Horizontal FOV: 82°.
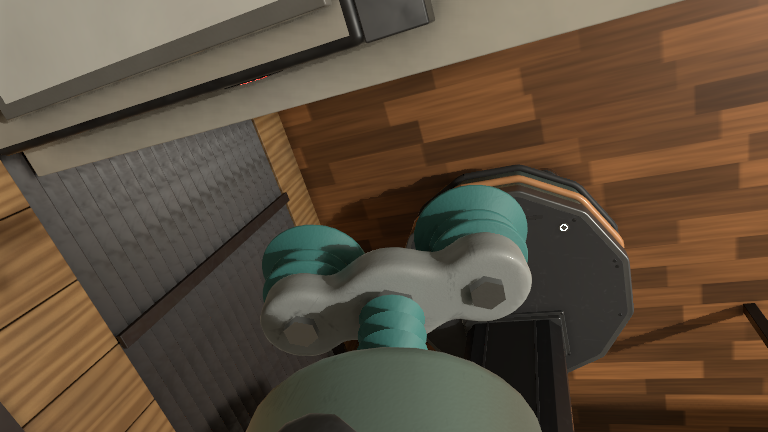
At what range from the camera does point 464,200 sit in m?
0.121

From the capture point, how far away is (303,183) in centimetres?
139.8

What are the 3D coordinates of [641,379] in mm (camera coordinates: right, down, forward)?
(809, 514, 1394)

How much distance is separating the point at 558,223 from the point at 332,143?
26.71 inches

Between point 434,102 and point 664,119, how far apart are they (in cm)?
55.3

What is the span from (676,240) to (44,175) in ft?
4.508

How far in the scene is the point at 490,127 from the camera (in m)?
1.173

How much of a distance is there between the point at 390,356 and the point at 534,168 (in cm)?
110.6

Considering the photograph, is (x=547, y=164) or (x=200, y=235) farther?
(x=547, y=164)

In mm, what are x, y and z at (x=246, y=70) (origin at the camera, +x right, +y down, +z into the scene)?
(-123, -131, 398)

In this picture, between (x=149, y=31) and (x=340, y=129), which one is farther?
(x=340, y=129)

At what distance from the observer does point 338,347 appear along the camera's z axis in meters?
1.475

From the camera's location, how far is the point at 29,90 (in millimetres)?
455

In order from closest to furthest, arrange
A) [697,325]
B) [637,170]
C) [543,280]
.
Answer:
[543,280], [637,170], [697,325]

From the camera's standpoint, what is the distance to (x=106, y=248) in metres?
0.778

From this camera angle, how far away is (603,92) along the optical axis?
106.4 cm

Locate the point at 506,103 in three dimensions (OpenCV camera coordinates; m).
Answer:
(0.314, -0.288, 1.135)

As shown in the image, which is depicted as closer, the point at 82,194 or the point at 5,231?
the point at 5,231

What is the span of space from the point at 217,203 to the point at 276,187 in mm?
242

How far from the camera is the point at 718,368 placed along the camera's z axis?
1.305 m

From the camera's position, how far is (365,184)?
135.0 centimetres

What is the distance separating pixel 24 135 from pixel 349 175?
898 mm

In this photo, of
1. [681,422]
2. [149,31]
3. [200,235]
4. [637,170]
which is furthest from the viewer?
[681,422]
